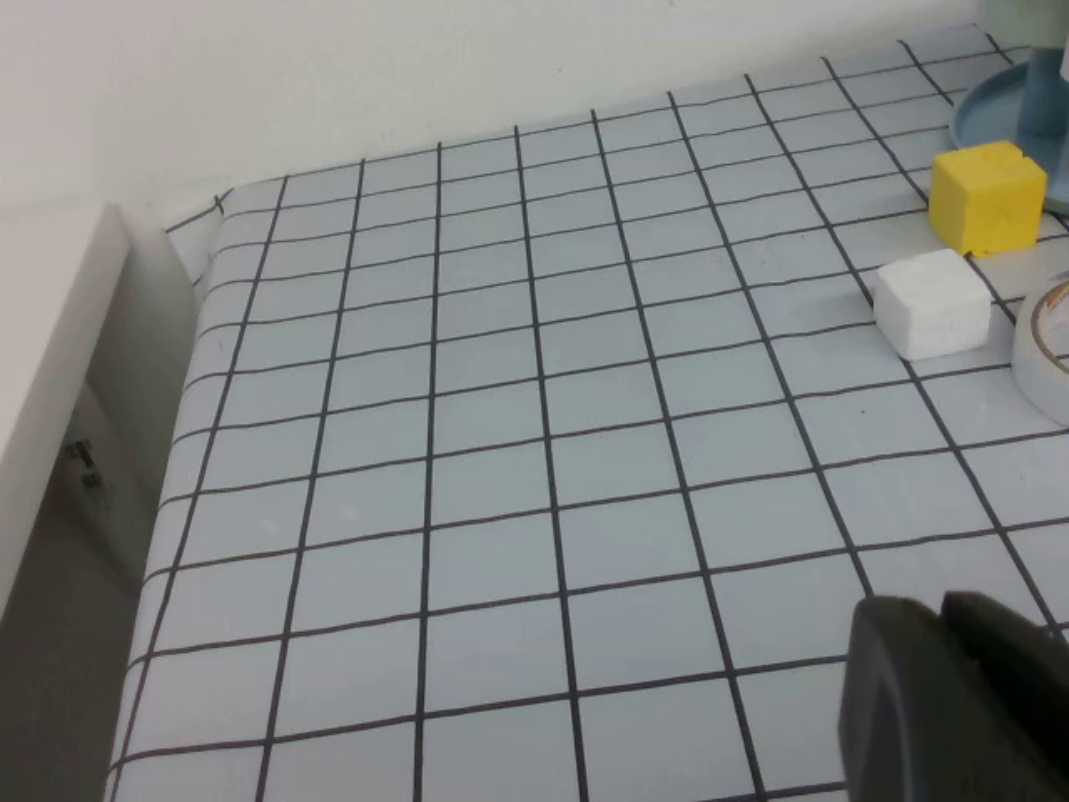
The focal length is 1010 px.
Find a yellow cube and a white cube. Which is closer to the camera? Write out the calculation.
Yellow cube: pixel (986, 204), depth ≈ 42.2 cm
White cube: pixel (932, 304), depth ≈ 37.9 cm
Depths: 37.9 < 42.2
Closer to the camera: white cube
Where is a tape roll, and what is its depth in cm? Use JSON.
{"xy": [1041, 375], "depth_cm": 35.9}
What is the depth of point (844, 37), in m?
0.609
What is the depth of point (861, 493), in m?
0.343
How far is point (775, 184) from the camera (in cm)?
51.0
